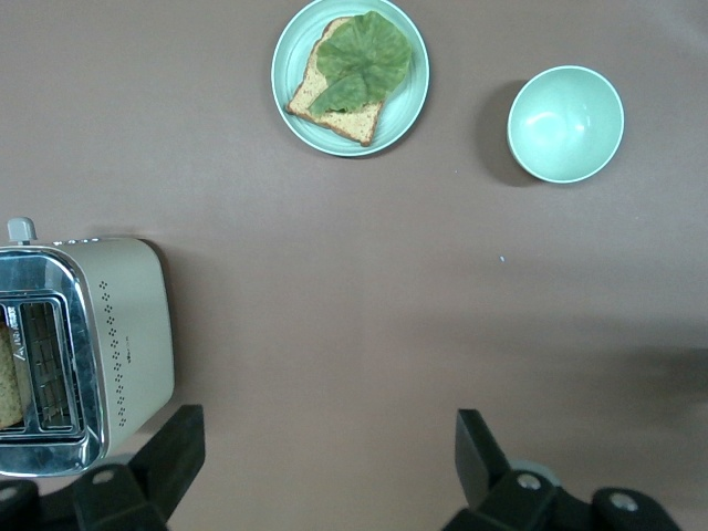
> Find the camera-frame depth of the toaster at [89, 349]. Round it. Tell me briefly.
I'd say 44 cm.
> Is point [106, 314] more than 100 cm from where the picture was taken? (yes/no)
No.
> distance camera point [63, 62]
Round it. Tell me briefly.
Roughly 58 cm from the viewpoint.
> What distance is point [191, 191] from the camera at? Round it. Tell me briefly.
It's 59 cm away.
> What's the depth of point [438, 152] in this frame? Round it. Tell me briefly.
Roughly 57 cm.
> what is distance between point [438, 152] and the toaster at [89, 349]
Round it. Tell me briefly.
It comes to 47 cm.
